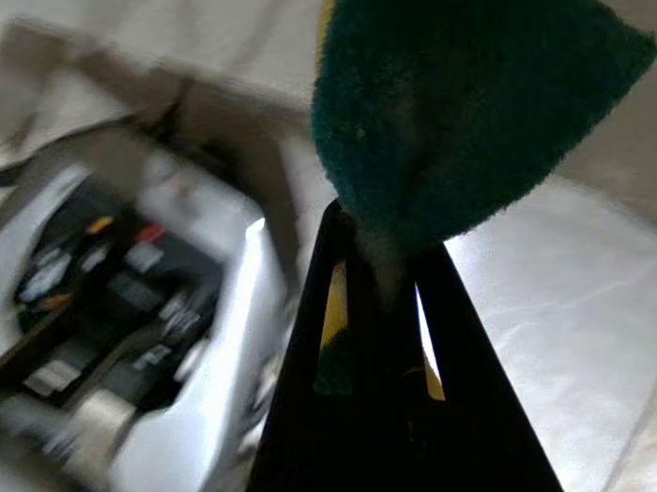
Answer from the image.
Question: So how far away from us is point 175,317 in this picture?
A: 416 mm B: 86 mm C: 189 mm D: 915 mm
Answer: D

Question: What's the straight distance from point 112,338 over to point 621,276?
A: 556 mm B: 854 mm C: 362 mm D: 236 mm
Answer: B

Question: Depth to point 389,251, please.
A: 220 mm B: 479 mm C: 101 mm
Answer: C

